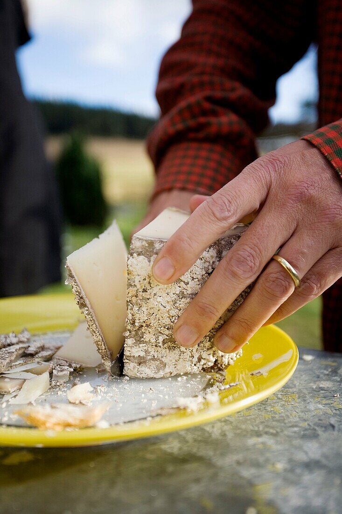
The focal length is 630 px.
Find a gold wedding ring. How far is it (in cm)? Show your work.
Pixel: (288, 269)
Endpoints: (275, 253), (300, 282)
Size in pixels = √((300 - 275)² + (282 - 253)²) = 38 px
Physical size ≈ 2.1 cm
Distance from the camera = focal length · physical size / size in pixels = 630 · 2.1 / 38 = 34.8 cm
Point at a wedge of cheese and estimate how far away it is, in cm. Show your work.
Pixel: (170, 304)
Endpoints: (164, 375), (177, 210)
Size in pixels = √((177 - 164)² + (375 - 210)²) = 166 px
Physical size ≈ 9.4 cm
Distance from the camera = focal length · physical size / size in pixels = 630 · 9.4 / 166 = 35.7 cm
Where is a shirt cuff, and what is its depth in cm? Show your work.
Pixel: (199, 167)
Endpoints: (157, 175), (255, 157)
Size in pixels = √((255 - 157)² + (175 - 157)²) = 100 px
Physical size ≈ 8.0 cm
Distance from the camera = focal length · physical size / size in pixels = 630 · 8.0 / 100 = 50.4 cm
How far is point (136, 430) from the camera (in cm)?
28.6
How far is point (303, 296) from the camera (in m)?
0.369
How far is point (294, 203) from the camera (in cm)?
34.9
